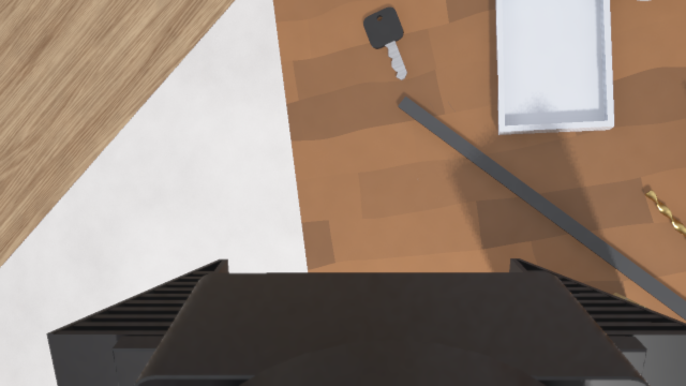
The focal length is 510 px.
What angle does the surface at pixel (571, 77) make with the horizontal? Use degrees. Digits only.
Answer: 0
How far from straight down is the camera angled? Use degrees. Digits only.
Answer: 15
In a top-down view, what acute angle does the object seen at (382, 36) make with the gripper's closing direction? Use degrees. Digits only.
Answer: 70
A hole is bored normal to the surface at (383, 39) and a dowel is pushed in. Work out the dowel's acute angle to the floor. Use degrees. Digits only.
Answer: 89
